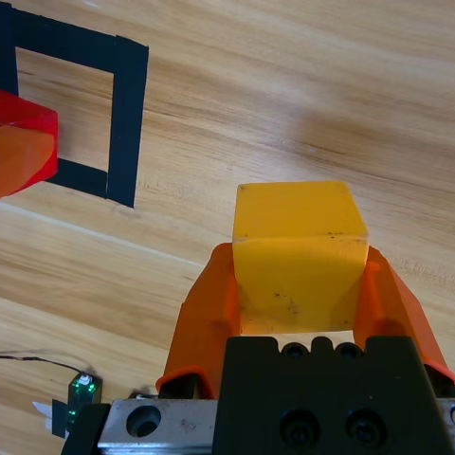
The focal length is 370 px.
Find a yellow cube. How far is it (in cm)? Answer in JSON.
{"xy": [300, 232], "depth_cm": 11.7}
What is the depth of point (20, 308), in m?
0.311
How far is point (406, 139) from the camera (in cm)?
20.9
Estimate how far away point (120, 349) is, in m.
0.313
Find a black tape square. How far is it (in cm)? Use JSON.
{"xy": [9, 28], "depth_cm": 21.5}
